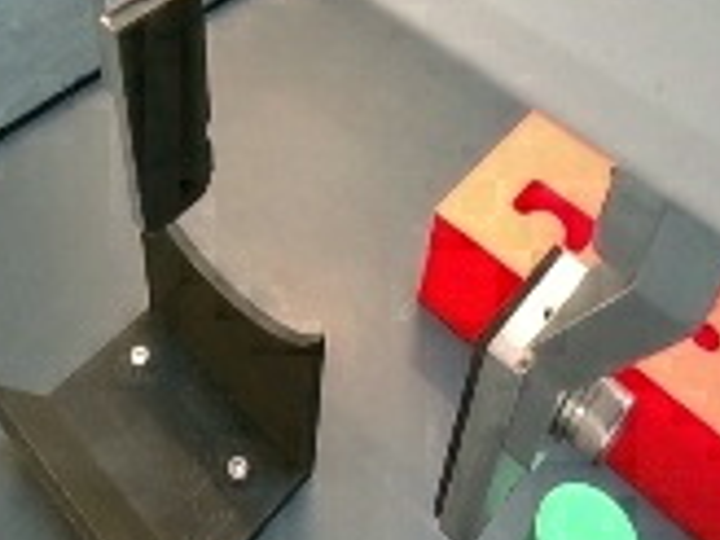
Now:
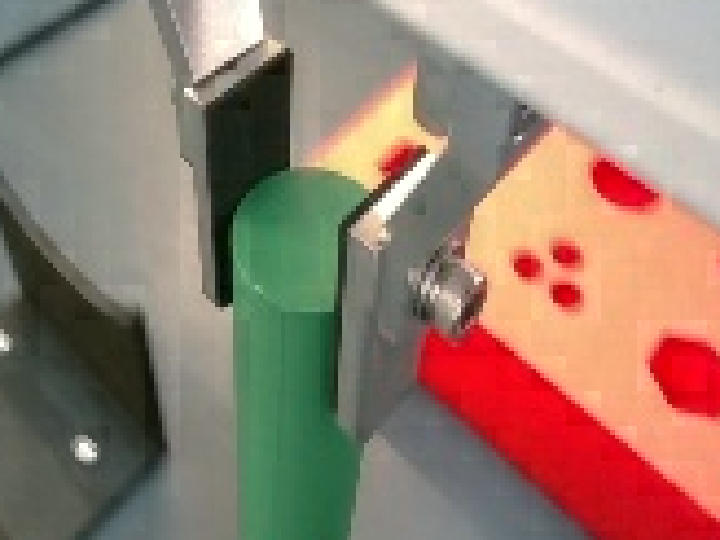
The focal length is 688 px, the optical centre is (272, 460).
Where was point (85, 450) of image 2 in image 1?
[240, 470]
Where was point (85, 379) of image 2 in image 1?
[226, 397]
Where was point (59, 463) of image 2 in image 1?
[210, 481]
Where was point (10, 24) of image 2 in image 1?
hidden
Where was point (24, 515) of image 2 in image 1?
[180, 531]
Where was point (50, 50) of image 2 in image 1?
hidden
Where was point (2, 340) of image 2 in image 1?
[143, 357]
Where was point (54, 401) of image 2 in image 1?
[198, 418]
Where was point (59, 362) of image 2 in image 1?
[198, 379]
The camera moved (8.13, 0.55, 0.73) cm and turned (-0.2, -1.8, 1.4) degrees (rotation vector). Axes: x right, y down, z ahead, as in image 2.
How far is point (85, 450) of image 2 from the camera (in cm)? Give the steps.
In image 1: (240, 470)
Lens distortion: small
Corrected for the turn = (240, 470) rotated by (0.2, 1.8, -1.4) degrees = (262, 468)
Shift in x = 262 - 85 = 177 px
Pixels from centre = 262 - 272 = -10 px
Depth = (focal length * move right - pixels from centre * move ahead) / shift = (688 * 8.13 - (-10) * 0.73) / 177 = (5593.44 - (-7.3)) / 177 = 5600.74 / 177 = 31.6 cm
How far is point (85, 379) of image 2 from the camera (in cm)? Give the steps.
In image 1: (226, 397)
Lens distortion: small, but non-square pixels can throw off triangulation
Estimated depth: about 34.6 cm
